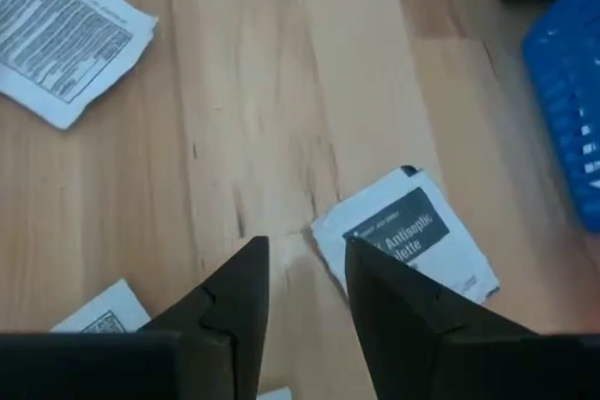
> Scanning sideways across the image, starting from which edge, right or left, would the blue bin at (588,44) turn up sooner?
Right
> Does a rightward nudge carry the blue bin at (588,44) away from the centre or toward the centre of the image?
Away from the centre
